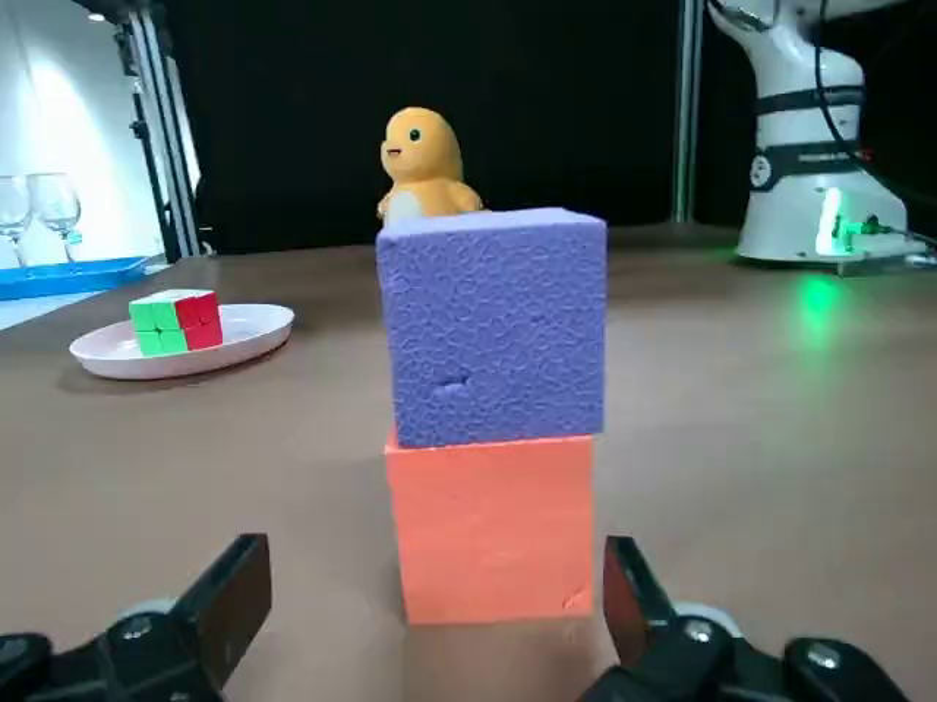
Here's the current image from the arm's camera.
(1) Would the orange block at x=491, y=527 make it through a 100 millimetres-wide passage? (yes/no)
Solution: Yes
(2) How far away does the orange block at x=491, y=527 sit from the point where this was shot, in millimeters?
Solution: 171
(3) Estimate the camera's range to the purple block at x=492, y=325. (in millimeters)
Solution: 152
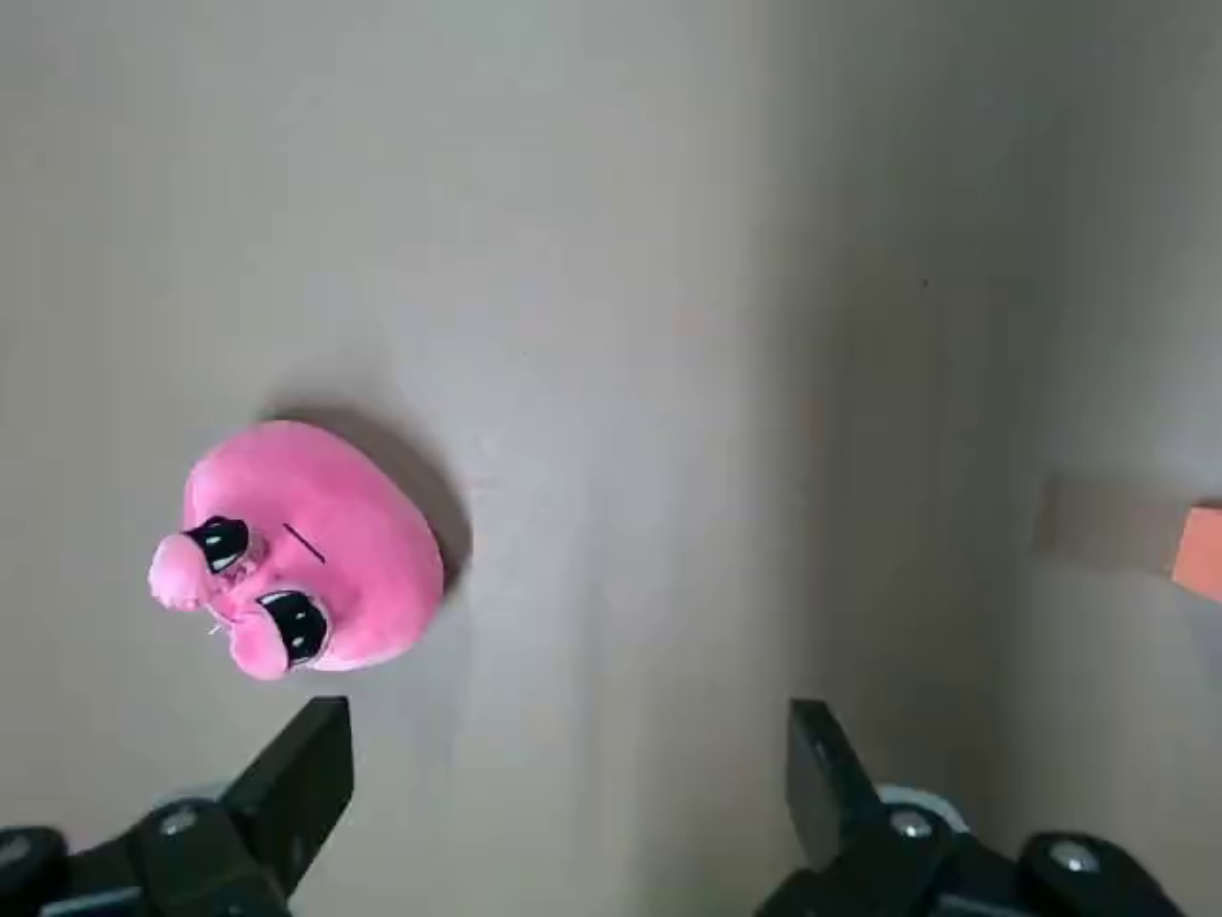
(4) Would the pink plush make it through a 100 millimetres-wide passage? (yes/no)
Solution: No
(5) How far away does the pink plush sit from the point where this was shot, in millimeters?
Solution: 470
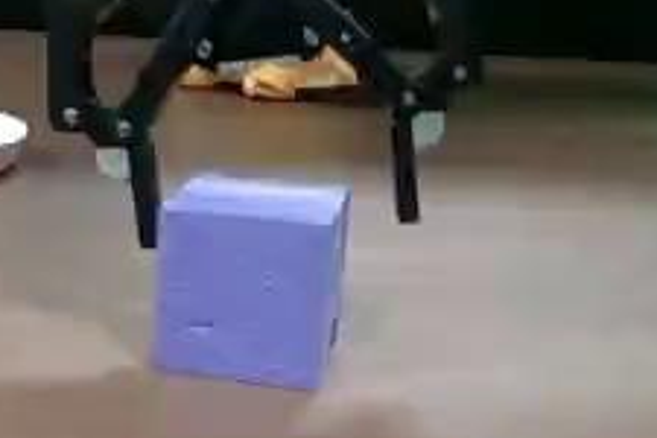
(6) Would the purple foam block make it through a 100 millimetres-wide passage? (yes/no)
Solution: Yes
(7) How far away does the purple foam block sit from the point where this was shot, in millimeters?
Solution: 390
